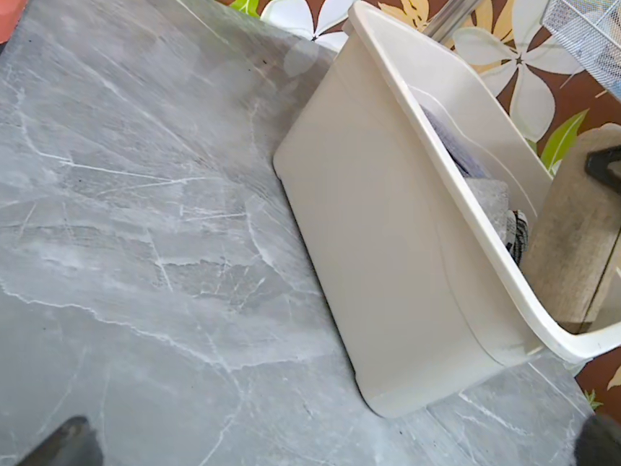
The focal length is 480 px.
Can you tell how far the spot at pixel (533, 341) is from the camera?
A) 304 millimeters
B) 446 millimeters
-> A) 304 millimeters
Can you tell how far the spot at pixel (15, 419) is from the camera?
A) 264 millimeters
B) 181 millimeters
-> A) 264 millimeters
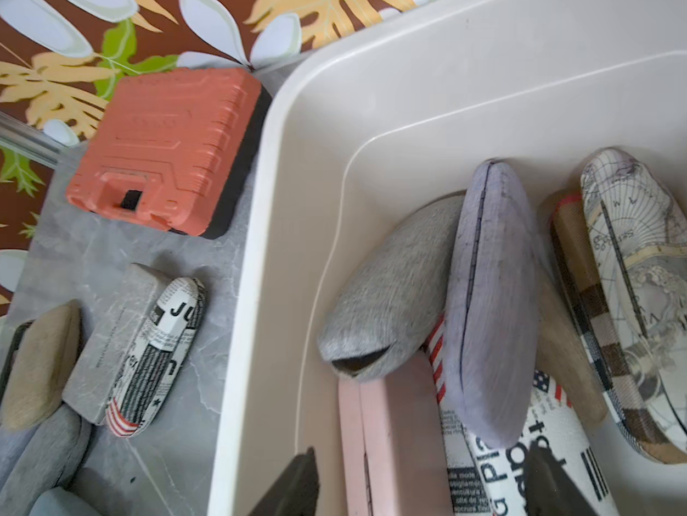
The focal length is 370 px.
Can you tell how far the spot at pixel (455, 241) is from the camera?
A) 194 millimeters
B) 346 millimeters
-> A) 194 millimeters
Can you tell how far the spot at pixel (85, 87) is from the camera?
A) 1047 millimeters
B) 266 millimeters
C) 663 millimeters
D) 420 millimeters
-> C) 663 millimeters
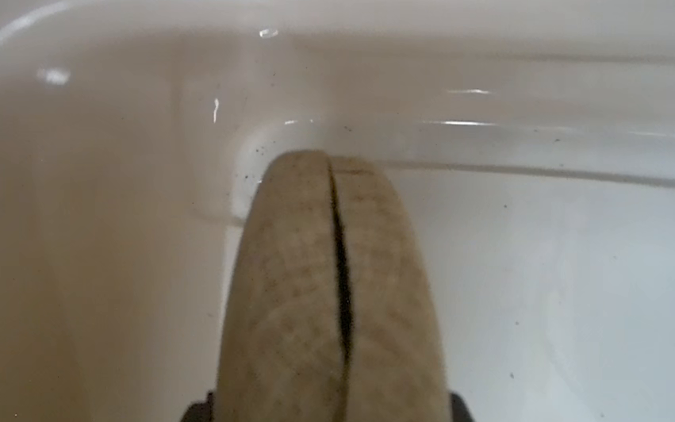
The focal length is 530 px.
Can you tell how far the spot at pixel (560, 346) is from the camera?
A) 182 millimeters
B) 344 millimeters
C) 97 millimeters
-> A) 182 millimeters
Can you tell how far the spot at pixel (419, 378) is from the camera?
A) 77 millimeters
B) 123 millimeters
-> A) 77 millimeters
